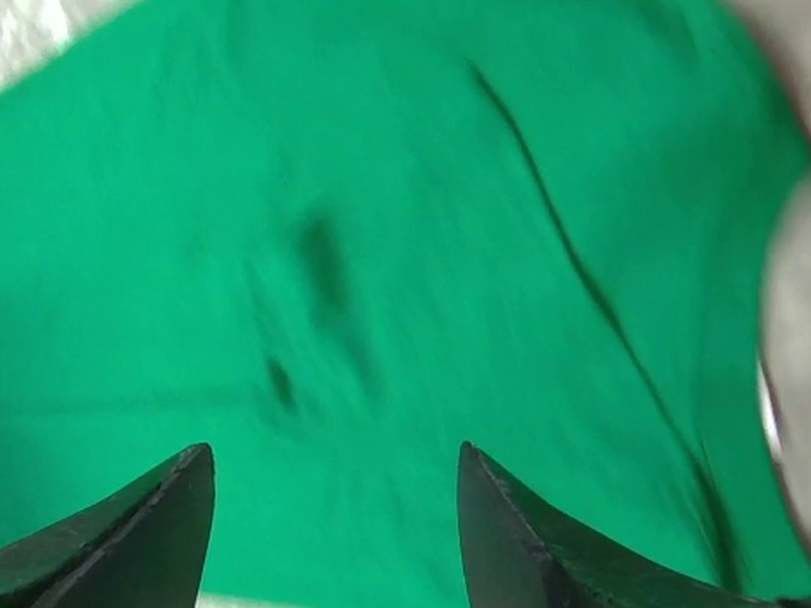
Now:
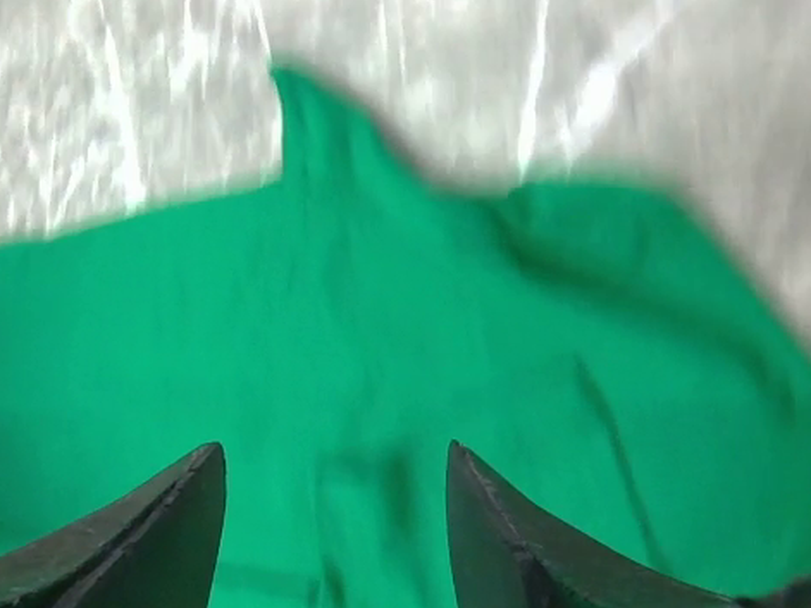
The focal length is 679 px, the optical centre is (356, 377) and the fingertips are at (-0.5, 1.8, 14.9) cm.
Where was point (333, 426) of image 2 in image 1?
[258, 214]
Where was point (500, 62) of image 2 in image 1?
out of view
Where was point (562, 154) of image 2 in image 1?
out of view
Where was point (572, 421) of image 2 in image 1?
[475, 125]
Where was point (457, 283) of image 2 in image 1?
[348, 12]
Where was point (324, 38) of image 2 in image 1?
out of view
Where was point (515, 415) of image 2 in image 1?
[421, 142]
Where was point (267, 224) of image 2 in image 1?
[174, 15]
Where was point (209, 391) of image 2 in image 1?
[148, 214]
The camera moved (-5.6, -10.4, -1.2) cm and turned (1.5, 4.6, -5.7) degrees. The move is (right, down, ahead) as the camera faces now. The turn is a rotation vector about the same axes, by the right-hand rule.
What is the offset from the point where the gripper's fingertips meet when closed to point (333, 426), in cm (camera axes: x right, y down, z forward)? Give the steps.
In image 1: (258, 214)
Lens distortion: small
Without the rotation = (258, 214) rotated by (-1.5, -4.6, 5.7) degrees = (218, 219)
Disparity in y = 219 - 426 = -207 px
Pixels from centre = 219 - 377 = -158 px
Depth = (focal length × move down - pixels from centre × move ahead) / disparity = (679 × (-10.4) - (-158) × (-1.2)) / (-207) = (-7061.6 - 189.6) / (-207) = -7251.2 / (-207) = 35.0 cm
Right of the camera = (x - centre x) × depth / focal length = (333 - 356) × 35.0 / 679 = -1.2 cm
Down from the camera = (y - centre y) × depth / focal length = (426 - 377) × 35.0 / 679 = 2.5 cm
From the fingertips = (right, down, depth) - fingertips = (-1.2, 2.5, 35.0) - (-0.5, 1.8, 14.9) = (-0.7, 0.7, 20.1) cm
Is that point where the fingertips would close? no
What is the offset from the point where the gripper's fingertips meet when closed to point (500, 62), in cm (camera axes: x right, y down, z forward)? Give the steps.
In image 1: out of view, so can't triangulate
Depth by eye ≈ 28.6 cm
Right of the camera = (x - centre x) × depth / focal length = (500 - 356) × 28.6 / 679 = 6.1 cm
Down from the camera = (y - centre y) × depth / focal length = (62 - 377) × 28.6 / 679 = -13.3 cm
From the fingertips = (right, down, depth) - fingertips = (6.1, -13.3, 28.6) - (-0.5, 1.8, 14.9) = (6.6, -15.1, 13.7) cm
Is that point where the fingertips would close? no
